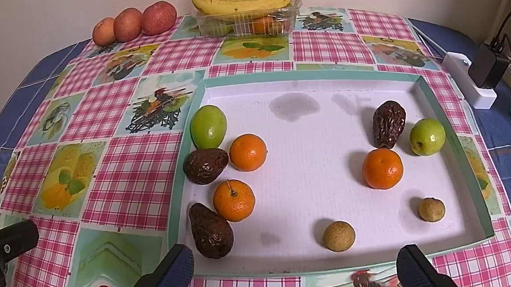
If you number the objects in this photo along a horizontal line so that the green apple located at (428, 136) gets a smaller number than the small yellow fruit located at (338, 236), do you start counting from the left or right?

Right.

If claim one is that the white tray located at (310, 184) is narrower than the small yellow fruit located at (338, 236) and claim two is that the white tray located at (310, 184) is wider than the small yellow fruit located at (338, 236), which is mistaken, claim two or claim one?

Claim one.

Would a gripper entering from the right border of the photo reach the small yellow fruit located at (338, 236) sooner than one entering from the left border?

Yes.

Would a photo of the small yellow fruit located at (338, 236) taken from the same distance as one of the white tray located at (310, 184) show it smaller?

Yes.

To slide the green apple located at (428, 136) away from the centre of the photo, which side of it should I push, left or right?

Left.

